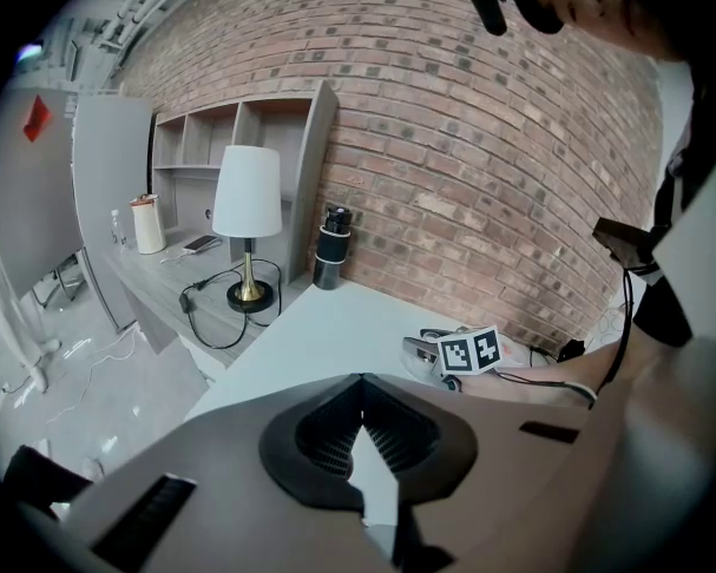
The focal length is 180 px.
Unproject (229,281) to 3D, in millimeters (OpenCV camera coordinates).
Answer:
(-412, -18, 502)

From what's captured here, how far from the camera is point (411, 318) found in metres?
0.566

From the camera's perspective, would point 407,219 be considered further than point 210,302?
Yes

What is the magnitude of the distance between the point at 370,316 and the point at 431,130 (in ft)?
1.888

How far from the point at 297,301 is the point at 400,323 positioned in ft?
1.026

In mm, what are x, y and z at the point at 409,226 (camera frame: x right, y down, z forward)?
(162, -188, 534)

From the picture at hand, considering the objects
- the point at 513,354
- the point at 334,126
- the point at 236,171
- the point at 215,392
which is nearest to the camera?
the point at 215,392

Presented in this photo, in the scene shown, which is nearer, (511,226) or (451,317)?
(511,226)

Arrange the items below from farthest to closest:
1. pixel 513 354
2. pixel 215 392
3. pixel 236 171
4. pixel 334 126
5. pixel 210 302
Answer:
pixel 513 354, pixel 334 126, pixel 210 302, pixel 236 171, pixel 215 392

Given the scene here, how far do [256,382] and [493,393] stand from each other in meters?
0.430

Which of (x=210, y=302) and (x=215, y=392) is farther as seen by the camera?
(x=210, y=302)

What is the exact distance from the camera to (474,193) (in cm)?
43.8

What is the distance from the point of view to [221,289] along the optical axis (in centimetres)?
46.0

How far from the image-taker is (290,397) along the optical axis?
0.076 metres

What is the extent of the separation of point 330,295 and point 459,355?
0.405m

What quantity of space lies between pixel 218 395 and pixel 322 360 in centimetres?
20.9

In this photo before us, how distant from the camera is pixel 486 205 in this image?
1.449 feet

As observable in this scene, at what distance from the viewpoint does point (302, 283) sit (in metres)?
0.607

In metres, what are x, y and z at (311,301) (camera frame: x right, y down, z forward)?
(-0.134, 0.043, 0.511)

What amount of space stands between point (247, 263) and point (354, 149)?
0.453 meters

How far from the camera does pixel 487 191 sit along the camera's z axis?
42.3 cm

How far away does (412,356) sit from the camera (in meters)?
0.419

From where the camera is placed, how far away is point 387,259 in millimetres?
600
